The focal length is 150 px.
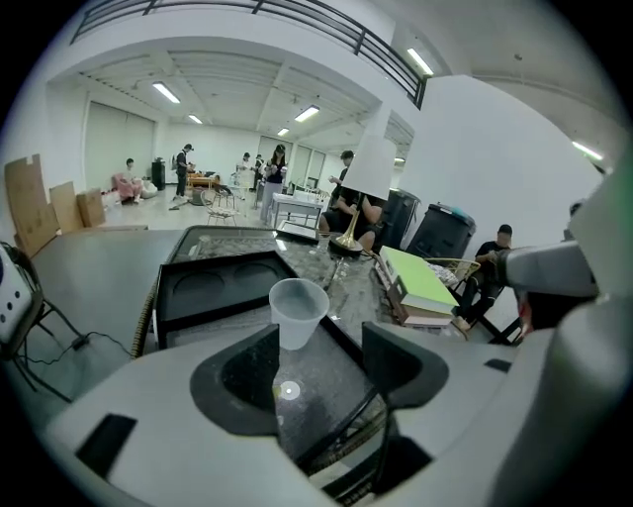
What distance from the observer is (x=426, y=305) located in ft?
0.910

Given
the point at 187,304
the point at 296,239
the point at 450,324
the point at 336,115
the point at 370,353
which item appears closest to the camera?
the point at 370,353

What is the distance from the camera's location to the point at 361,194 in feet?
1.509

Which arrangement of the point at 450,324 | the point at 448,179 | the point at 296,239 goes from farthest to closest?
the point at 448,179
the point at 296,239
the point at 450,324

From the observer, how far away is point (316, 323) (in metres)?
0.154

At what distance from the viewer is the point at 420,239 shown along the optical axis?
1.573 metres

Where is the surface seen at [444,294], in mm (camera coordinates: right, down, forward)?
(312, 103, 297)

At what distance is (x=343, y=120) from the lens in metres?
2.931

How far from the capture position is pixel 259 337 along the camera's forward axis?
6.6 cm

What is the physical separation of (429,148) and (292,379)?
3.314 m

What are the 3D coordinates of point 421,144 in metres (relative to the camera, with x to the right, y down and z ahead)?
(1.888, -1.987, 2.038)

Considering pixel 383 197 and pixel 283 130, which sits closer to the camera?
pixel 383 197

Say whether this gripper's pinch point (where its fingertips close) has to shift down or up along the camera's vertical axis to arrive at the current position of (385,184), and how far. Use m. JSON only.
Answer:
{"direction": "up", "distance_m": 0.259}

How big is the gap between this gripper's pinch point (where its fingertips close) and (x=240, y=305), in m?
0.154

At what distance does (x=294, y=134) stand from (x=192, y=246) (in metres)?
5.888

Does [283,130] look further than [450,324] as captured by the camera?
Yes

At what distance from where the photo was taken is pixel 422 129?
76.92 inches

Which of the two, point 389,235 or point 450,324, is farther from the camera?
point 389,235

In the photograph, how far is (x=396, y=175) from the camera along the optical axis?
13.099ft

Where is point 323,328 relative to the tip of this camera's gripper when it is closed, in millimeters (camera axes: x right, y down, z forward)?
(1, 65, 110)

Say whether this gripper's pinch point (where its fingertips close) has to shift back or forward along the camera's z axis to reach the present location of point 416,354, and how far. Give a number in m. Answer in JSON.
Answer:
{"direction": "back", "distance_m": 0.065}

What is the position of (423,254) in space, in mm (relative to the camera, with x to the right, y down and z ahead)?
(1236, 25, 1539)

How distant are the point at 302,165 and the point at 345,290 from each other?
5612 millimetres

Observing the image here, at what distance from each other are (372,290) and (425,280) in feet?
0.475

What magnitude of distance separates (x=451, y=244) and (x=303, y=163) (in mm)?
5139

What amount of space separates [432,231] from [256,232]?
70.65 inches

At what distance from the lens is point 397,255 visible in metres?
0.433
